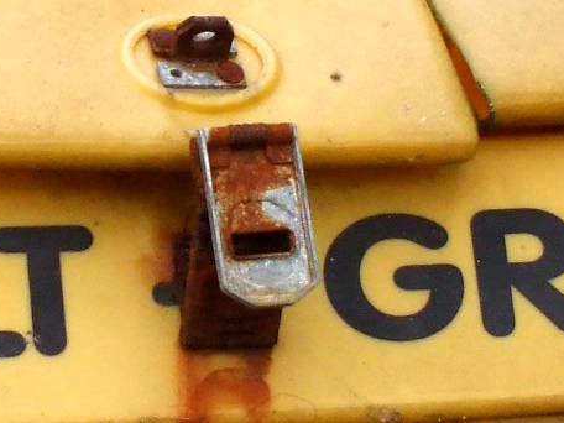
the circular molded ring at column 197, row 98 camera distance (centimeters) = 100
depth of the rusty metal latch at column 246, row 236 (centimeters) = 95
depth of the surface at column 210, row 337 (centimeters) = 100
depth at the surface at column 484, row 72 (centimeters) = 104
